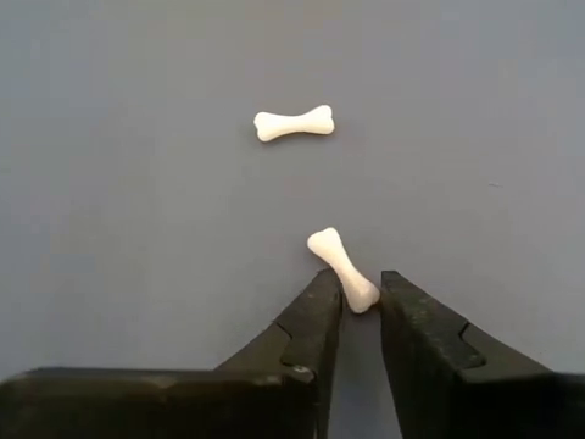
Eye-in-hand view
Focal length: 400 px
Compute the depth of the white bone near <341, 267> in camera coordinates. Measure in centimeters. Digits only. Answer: 10.0
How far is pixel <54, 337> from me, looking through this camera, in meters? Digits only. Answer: 0.095
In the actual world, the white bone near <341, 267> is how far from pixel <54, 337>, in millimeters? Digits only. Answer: 71
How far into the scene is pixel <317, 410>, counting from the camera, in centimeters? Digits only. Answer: 6.2
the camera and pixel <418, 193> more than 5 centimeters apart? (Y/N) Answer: Y.
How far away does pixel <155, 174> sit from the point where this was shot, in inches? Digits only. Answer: 4.3
